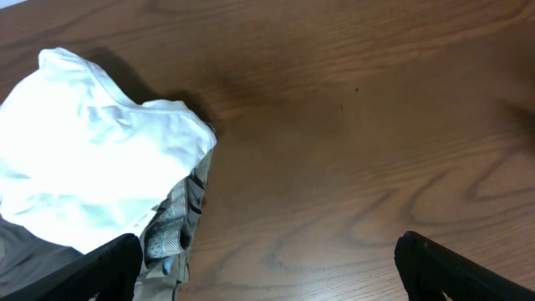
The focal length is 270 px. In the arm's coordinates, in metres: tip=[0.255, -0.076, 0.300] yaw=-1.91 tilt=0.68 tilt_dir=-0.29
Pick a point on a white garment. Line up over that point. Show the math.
White garment: at (99, 151)
Going straight down, the gripper lands at: (277, 220)
Offset right in the picture ≈ -0.205 m
Offset up in the picture ≈ 0.078 m
Picture right, in the arm's axes = (cos(yaw), sin(yaw)) = (cos(-1.91), sin(-1.91)) = (-0.333, -0.943)
Picture up, in the arm's axes = (-sin(yaw), cos(yaw)) = (0.943, -0.333)
Move = offset right · picture right + offset up · picture up = -0.205 · (-0.333, -0.943) + 0.078 · (0.943, -0.333) = (0.142, 0.167) m
Goal = tip + move = (0.255, -0.076) + (0.142, 0.167) = (0.397, 0.091) m
Length of the move = √(0.142² + 0.167²) = 0.219 m
Lined up to begin with (within 0.02 m)? 0.219 ≥ 0.02, so no
